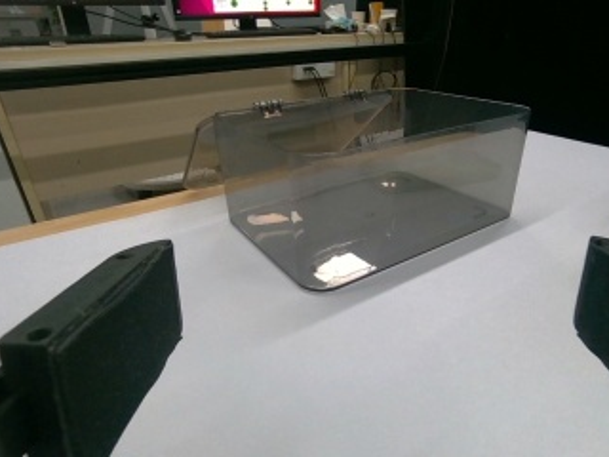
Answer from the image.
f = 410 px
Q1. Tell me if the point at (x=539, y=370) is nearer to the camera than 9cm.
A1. No.

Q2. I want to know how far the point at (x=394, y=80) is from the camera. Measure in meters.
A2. 1.804

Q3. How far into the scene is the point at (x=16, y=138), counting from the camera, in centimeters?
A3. 122.9

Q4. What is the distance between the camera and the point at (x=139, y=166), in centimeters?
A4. 143.8

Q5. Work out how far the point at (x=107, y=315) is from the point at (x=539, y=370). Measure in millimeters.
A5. 219

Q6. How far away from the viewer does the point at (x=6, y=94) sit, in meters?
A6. 1.178

